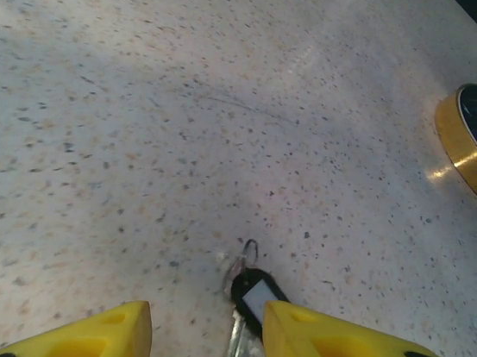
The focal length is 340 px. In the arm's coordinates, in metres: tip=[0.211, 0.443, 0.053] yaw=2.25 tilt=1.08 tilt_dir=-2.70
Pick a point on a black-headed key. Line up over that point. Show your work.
Black-headed key: at (253, 296)
Going straight down, the gripper lands at: (165, 340)
Error right in the image: about 0.036 m
Error up in the image: about 0.019 m
Image right, in the arm's axes = (cos(yaw), sin(yaw)) = (cos(2.25), sin(2.25)) = (-0.628, 0.778)
Image up, in the arm's axes = (-sin(yaw), cos(yaw)) = (-0.778, -0.628)
Move = error right * image right + error up * image up = 0.036 * (-0.628, 0.778) + 0.019 * (-0.778, -0.628) = (-0.037, 0.016) m
New position = tip + move = (0.211, 0.443) + (-0.037, 0.016) = (0.174, 0.459) m
Length of the move = sqrt((-0.037)^2 + 0.016^2) = 0.040 m
Already lined up (within 0.02 m)? 0.040 >= 0.02, so no
